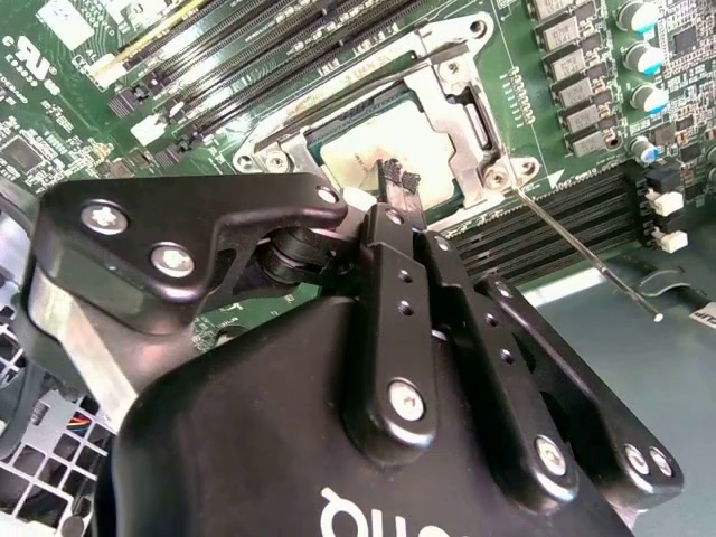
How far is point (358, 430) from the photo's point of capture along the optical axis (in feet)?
0.21

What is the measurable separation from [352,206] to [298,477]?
91 mm

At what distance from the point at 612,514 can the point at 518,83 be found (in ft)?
0.44

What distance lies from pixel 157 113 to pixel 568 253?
17.6 cm

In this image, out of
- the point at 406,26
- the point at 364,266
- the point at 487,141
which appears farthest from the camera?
the point at 487,141

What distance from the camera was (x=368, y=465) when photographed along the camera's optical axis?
63mm

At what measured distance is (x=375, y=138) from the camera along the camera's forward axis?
0.16 metres

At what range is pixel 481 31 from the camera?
0.14 m

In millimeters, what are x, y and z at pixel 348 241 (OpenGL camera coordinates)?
(-2, 7, -119)

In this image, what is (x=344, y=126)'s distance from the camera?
0.16m

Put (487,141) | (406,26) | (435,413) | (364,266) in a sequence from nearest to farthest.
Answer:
(435,413) < (364,266) < (406,26) < (487,141)

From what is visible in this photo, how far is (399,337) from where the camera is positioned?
80mm

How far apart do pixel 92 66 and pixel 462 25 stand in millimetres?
126

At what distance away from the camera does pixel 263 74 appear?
151 mm

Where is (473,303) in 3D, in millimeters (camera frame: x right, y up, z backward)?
(28, -9, -105)

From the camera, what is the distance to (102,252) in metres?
0.07

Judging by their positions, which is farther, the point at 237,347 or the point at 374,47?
the point at 374,47

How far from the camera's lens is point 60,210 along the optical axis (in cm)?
6.9

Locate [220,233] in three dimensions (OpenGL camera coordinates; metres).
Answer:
(-0.027, 0.007, -0.088)

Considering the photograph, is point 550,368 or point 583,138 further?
point 583,138

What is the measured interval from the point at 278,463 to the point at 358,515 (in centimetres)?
1.2

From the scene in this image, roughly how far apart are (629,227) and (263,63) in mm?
161

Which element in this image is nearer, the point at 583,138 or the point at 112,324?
the point at 112,324
